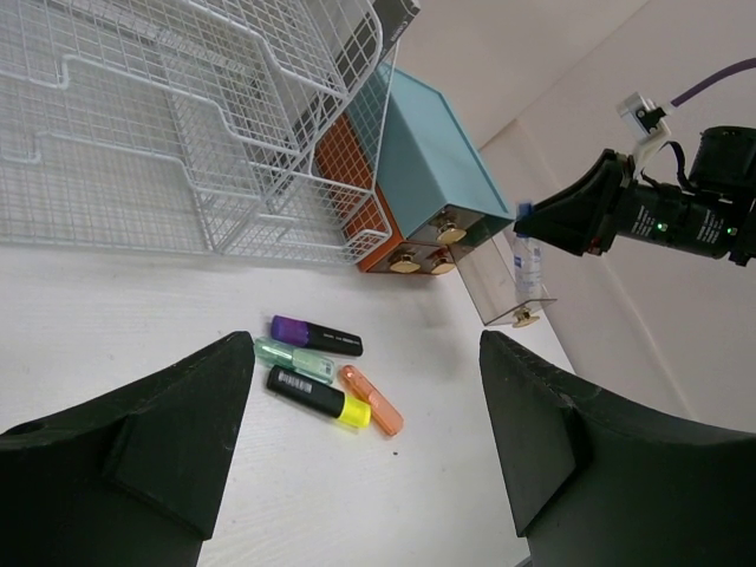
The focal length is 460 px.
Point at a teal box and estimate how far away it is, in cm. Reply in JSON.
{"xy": [442, 194], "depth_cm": 49.6}
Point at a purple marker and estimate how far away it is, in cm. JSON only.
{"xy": [308, 336], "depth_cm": 44.4}
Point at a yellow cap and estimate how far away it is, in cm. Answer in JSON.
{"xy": [356, 414], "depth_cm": 43.4}
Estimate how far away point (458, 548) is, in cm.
45.3
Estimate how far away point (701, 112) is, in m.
0.75
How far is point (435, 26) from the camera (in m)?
0.72
